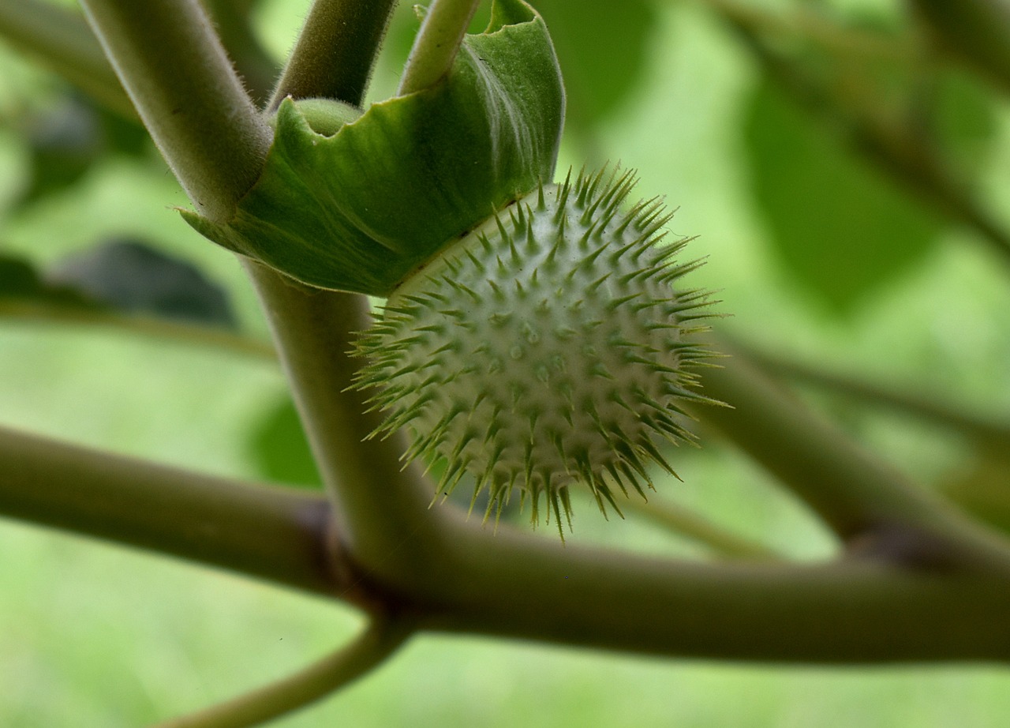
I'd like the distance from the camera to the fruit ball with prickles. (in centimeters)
18.4
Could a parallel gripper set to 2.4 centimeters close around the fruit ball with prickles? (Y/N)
N.
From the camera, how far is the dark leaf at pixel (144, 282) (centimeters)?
30.6
